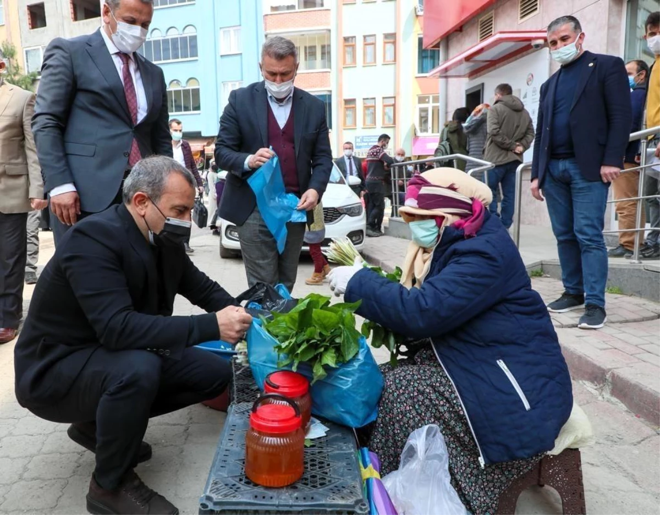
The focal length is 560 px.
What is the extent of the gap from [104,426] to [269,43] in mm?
2296

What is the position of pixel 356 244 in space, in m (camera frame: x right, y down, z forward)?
(0.39, -0.20, 8.18)

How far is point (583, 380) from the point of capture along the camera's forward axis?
3654 millimetres

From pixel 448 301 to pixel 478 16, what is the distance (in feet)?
39.1

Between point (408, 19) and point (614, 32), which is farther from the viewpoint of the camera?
point (408, 19)

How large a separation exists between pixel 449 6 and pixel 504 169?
23.5 feet

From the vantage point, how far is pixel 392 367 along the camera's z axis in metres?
2.49

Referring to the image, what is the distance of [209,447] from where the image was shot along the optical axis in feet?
9.19

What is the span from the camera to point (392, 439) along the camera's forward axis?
86.0 inches

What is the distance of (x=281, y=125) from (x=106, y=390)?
1997mm

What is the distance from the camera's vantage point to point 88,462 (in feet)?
8.64

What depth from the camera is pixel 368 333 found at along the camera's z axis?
246 cm

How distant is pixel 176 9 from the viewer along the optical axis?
104ft

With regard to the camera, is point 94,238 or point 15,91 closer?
point 94,238

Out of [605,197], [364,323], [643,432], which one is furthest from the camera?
[605,197]

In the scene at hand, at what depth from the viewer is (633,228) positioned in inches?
238

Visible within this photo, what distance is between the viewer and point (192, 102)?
3206 centimetres

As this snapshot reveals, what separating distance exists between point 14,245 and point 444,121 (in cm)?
1230

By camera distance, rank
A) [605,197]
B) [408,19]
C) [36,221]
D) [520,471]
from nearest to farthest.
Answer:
[520,471] → [605,197] → [36,221] → [408,19]

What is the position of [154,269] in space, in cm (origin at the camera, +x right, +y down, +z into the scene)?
(-73, 5, 232)

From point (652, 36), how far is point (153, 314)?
15.6 feet

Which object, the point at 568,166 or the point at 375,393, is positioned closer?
the point at 375,393

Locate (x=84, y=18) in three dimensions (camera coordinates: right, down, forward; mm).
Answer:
(-16090, -15657, 36406)
